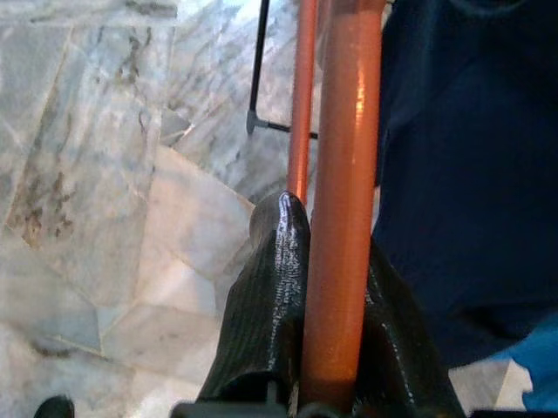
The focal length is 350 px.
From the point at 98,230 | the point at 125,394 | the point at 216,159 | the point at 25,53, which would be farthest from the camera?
the point at 25,53

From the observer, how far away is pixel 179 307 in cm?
73.5

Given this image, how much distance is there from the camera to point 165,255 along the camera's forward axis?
2.545ft

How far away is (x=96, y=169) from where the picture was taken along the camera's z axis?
0.850 metres

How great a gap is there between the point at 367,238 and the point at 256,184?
811 mm

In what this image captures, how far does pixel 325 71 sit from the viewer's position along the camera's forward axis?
61 millimetres

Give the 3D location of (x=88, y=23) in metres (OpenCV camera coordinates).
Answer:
(-0.570, -0.555, 1.050)

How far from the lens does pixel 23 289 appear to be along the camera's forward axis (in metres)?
0.730

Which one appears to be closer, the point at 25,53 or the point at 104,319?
the point at 104,319

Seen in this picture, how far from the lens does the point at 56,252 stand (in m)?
0.762

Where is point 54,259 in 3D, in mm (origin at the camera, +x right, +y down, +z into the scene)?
(-482, 111, 756)

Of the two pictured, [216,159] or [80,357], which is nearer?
[80,357]

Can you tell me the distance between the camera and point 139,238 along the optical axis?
78.8cm

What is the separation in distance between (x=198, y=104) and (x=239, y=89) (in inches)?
4.83

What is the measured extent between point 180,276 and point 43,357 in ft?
0.969

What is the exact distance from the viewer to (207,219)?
0.817m

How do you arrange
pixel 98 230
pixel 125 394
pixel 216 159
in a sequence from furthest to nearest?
pixel 216 159, pixel 98 230, pixel 125 394

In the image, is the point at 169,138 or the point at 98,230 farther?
the point at 169,138

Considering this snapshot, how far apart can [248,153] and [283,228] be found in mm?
836

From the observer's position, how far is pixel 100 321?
716mm

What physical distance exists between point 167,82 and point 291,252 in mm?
1024

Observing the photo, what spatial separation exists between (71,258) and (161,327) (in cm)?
25.4

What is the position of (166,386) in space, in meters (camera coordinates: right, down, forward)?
(-0.217, 0.343, 0.679)
